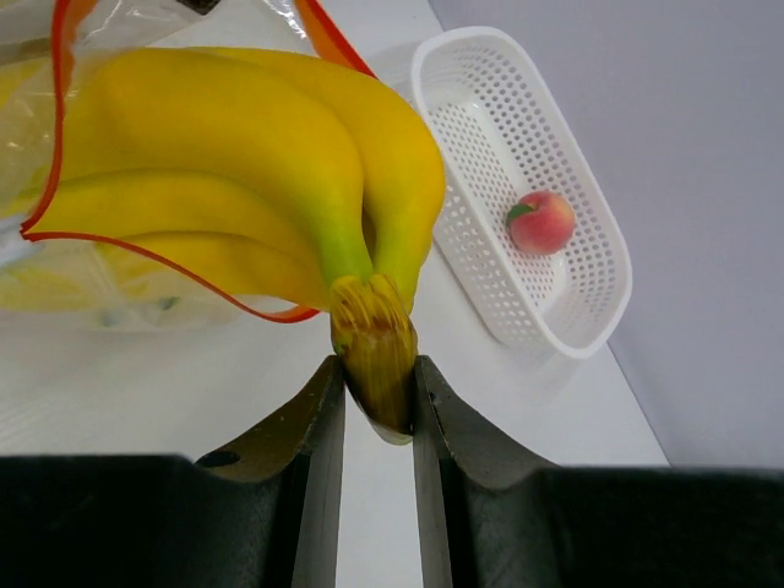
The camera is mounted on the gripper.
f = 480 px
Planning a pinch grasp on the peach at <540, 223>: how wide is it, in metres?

approx. 0.078m

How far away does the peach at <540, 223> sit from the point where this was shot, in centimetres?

approx. 54.8cm

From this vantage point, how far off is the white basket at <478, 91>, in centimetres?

approx. 59.8cm

